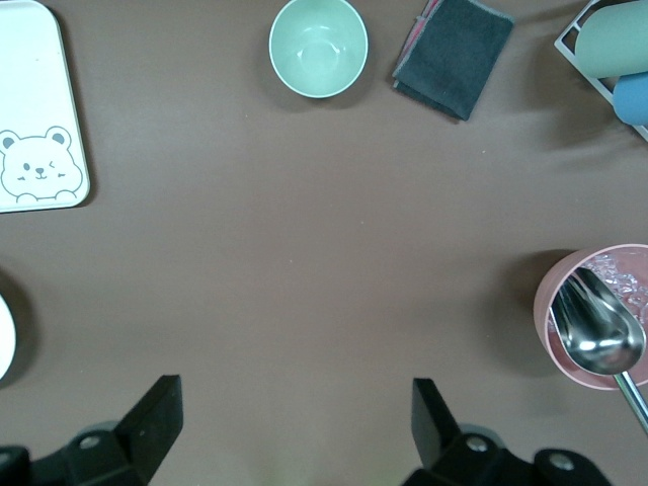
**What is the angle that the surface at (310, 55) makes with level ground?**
5 deg

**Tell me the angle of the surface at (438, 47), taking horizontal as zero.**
6 deg

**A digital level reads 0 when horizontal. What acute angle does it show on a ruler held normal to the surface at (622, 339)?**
58 deg

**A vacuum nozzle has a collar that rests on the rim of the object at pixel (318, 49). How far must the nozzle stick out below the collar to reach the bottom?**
2.9 cm

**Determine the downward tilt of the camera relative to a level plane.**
80 deg

